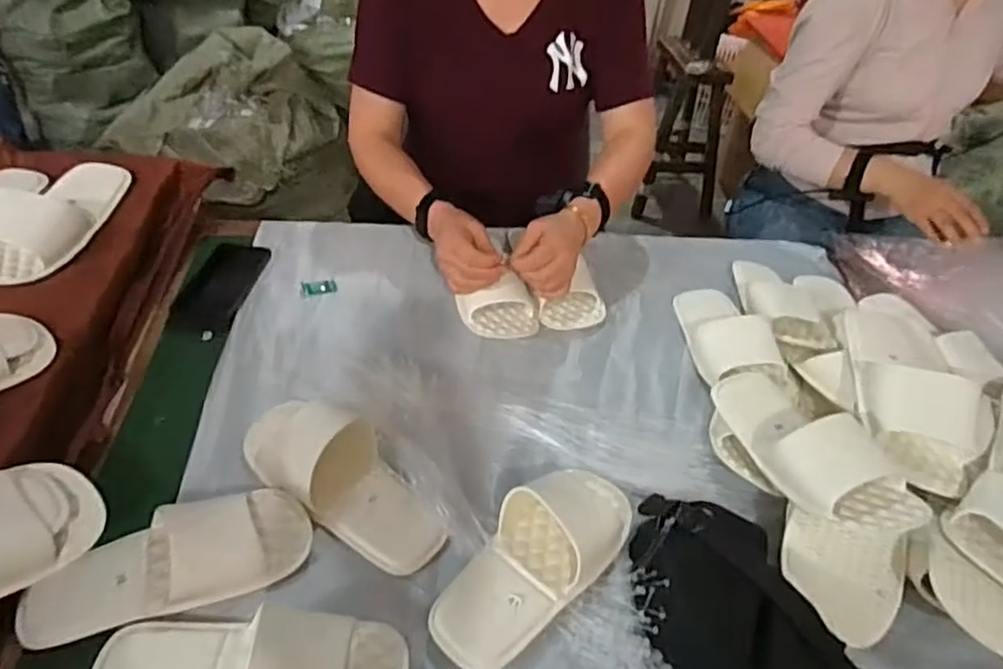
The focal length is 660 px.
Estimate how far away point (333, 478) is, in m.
0.62
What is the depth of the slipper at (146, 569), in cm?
56.4
